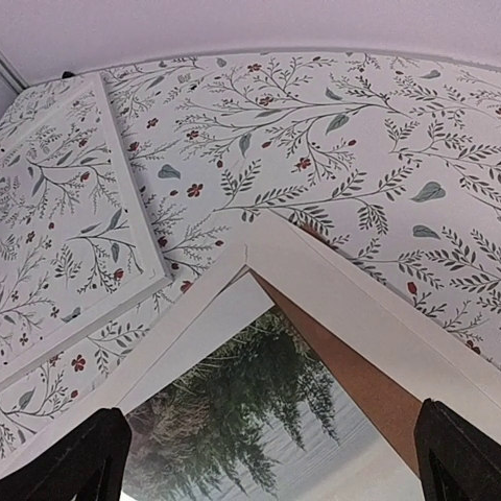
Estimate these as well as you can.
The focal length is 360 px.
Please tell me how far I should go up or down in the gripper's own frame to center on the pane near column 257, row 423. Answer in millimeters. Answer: 121 millimeters down
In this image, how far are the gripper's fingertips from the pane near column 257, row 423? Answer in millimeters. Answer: approx 153 millimeters
